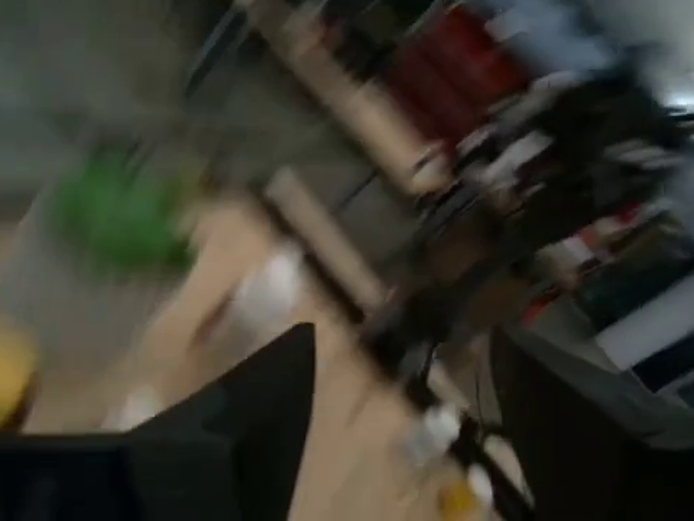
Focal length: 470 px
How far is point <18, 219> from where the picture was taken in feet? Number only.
1.6
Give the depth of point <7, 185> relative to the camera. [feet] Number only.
1.6
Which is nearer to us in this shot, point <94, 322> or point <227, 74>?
point <94, 322>
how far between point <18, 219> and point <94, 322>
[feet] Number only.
0.6
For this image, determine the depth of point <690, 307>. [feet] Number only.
16.4
